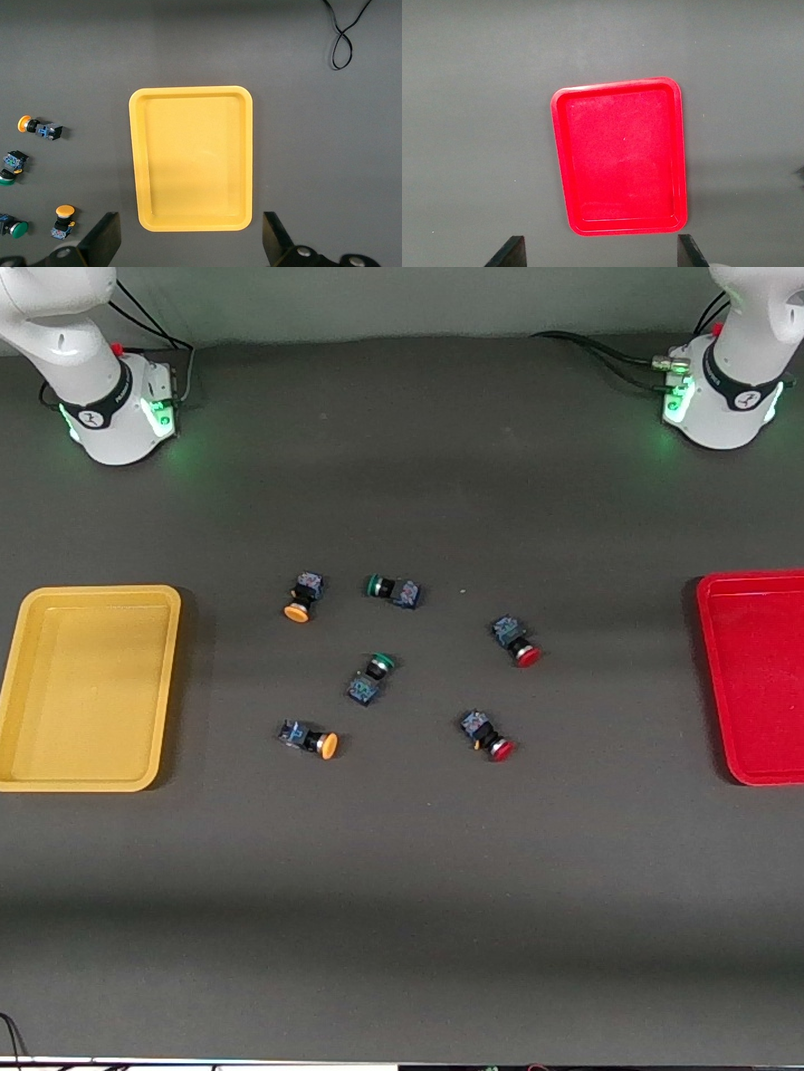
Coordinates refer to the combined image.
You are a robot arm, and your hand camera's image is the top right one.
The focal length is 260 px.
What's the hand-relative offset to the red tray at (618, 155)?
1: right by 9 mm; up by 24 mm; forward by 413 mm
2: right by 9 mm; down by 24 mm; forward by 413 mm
1
